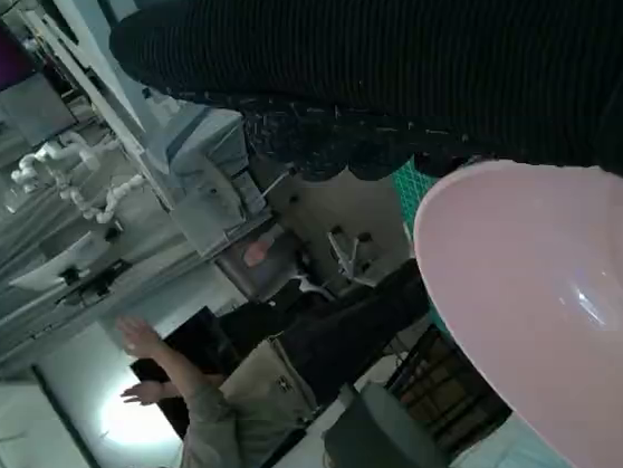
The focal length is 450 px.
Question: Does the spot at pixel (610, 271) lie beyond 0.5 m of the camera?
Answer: no

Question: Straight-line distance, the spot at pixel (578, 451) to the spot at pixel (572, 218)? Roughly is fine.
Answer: roughly 0.11 m

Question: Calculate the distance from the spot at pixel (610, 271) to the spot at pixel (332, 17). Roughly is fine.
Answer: roughly 0.21 m

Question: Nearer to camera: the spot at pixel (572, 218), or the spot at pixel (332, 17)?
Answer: the spot at pixel (332, 17)

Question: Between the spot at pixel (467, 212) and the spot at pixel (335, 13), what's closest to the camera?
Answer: the spot at pixel (335, 13)

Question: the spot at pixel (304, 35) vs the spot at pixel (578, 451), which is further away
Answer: the spot at pixel (578, 451)

